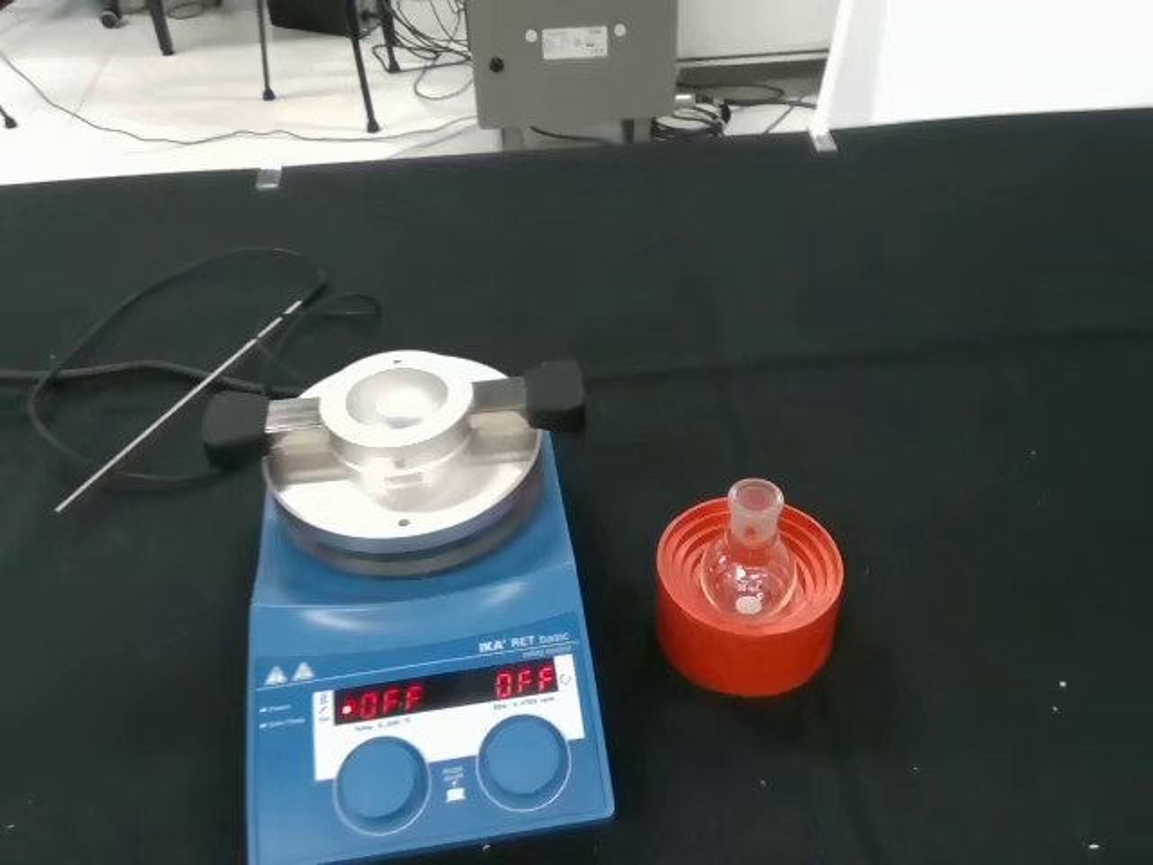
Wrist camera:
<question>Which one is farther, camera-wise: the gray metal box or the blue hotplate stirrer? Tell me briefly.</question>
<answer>The gray metal box, by depth.</answer>
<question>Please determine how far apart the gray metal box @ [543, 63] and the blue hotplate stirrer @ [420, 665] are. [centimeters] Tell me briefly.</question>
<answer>Best guess: 190.3 cm.</answer>
